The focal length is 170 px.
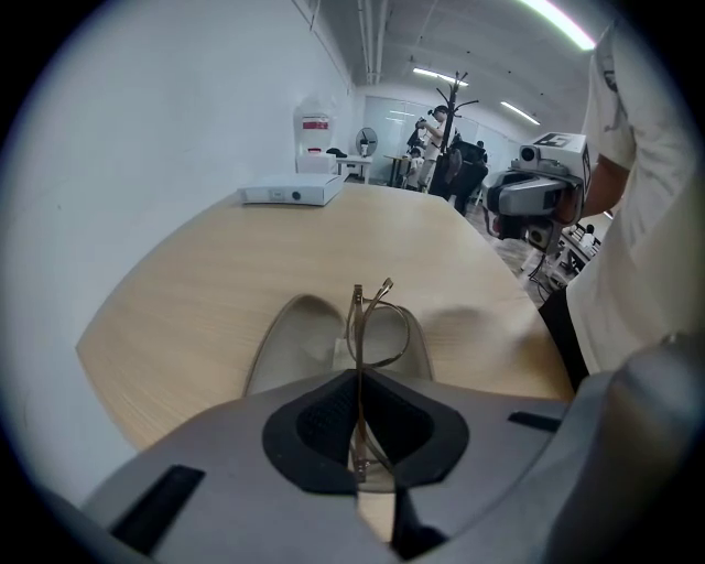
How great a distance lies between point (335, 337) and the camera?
6.89 inches

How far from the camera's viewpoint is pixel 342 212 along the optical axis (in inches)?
17.81

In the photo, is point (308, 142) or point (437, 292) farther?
point (308, 142)

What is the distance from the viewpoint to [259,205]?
0.48m

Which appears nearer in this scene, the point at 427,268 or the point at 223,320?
the point at 223,320

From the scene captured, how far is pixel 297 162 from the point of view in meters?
1.16

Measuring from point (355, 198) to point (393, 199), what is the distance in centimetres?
14.9

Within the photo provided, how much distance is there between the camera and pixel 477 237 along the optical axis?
415 mm

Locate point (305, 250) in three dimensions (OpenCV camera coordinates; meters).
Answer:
(-0.094, -0.063, 0.308)

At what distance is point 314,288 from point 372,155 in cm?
487.4

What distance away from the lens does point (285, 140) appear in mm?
924

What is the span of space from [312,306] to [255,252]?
21.2 centimetres

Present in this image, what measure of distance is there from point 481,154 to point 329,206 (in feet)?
4.56

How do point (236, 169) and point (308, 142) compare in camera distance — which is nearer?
point (236, 169)

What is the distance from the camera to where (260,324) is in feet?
0.63

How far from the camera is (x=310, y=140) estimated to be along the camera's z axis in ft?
3.49

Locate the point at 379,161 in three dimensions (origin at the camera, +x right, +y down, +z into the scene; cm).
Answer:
(65.9, -325.2, 380.8)
